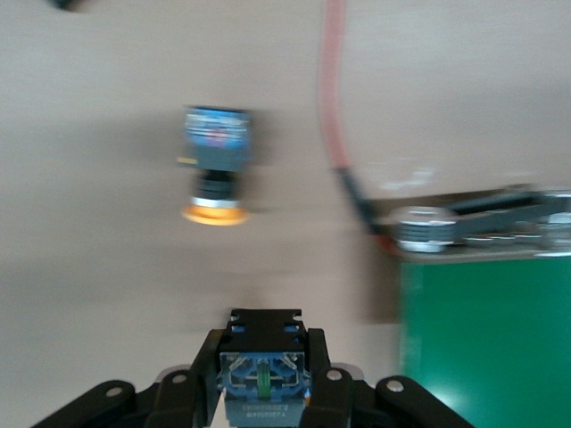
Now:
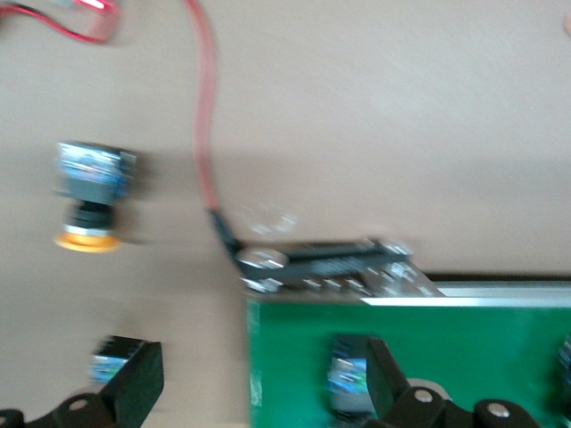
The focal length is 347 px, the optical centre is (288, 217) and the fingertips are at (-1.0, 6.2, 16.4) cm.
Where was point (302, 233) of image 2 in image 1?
[438, 186]
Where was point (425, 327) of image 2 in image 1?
out of view
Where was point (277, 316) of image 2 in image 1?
[443, 277]
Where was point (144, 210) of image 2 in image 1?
[266, 176]
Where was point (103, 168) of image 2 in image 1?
[231, 132]
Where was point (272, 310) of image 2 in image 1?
[437, 272]
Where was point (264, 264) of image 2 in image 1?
[434, 222]
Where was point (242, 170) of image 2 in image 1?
[373, 122]
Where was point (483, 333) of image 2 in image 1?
out of view
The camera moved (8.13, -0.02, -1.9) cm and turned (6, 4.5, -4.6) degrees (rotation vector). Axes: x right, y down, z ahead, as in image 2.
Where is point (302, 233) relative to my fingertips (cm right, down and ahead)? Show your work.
Same point in image 1: (438, 186)
Lens distortion: small
Corrected for the turn = (438, 186) rotated by (-6, -4.5, 4.6) degrees = (407, 233)
Shift in x = 407 − 302 = 105 px
Pixels from centre = 407 − 288 = 119 px
Depth = (focal length × move right − pixels from centre × move ahead) / shift = (347 × 8.13 − 119 × (-1.9)) / 105 = (2821.11 − (-226.1)) / 105 = 3047.21 / 105 = 29.0 cm
Right of the camera = (x − centre x) × depth / focal length = (302 − 288) × 29.0 / 347 = 1.2 cm
Down from the camera = (y − centre y) × depth / focal length = (233 − 217) × 29.0 / 347 = 1.3 cm
Offset = (right, down, depth) − fingertips = (1.2, 1.3, 29.0) − (-1.0, 6.2, 16.4) = (2.2, -4.9, 12.6) cm
Between the fingers? no
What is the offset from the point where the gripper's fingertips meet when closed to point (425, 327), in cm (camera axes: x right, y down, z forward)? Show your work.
Same point in image 1: out of view, so can't triangulate
Estimated depth ≈ 23.8 cm
Right of the camera = (x − centre x) × depth / focal length = (425 − 288) × 23.8 / 347 = 9.4 cm
Down from the camera = (y − centre y) × depth / focal length = (327 − 217) × 23.8 / 347 = 7.5 cm
Offset = (right, down, depth) − fingertips = (9.4, 7.5, 23.8) − (-1.0, 6.2, 16.4) = (10.4, 1.3, 7.4) cm
Between the fingers? no
